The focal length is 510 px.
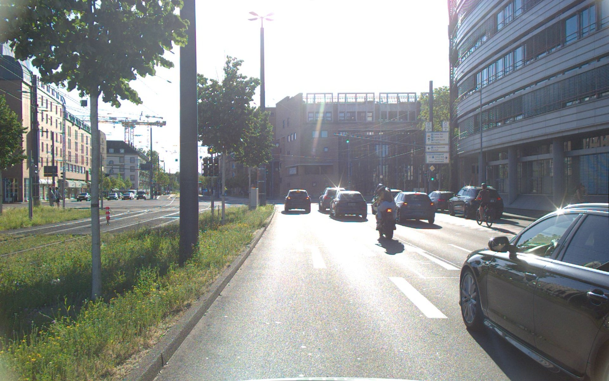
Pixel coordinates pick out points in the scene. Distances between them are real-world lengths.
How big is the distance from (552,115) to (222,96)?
21.2 m

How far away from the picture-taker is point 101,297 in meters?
6.48

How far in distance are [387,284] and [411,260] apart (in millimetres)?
3094

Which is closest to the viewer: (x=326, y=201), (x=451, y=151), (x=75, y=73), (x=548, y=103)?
(x=75, y=73)

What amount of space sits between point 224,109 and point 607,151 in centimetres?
2103

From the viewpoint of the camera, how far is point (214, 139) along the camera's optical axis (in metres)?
17.0

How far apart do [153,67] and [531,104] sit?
3103cm

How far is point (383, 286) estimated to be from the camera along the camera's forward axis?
8.19 metres

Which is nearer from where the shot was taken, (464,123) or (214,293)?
(214,293)

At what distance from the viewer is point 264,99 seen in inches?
1557

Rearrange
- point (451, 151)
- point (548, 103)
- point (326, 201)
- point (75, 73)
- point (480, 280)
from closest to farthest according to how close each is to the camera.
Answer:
1. point (480, 280)
2. point (75, 73)
3. point (548, 103)
4. point (326, 201)
5. point (451, 151)

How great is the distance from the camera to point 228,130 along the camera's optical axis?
17.5 metres

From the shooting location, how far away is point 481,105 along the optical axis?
39606mm

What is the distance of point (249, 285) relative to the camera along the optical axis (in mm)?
8190

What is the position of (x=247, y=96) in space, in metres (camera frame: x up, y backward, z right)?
(2.87, -16.90, -2.05)

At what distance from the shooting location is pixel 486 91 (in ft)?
129

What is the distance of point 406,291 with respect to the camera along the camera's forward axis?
7.86 m

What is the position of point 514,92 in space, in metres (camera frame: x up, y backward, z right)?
(6.15, -34.97, 14.02)

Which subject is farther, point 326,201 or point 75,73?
point 326,201

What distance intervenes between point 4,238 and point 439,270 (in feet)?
51.3

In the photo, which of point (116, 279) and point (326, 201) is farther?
point (326, 201)

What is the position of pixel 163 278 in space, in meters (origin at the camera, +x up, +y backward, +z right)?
(-1.31, -7.76, -2.22)

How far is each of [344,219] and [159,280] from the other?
18902 millimetres
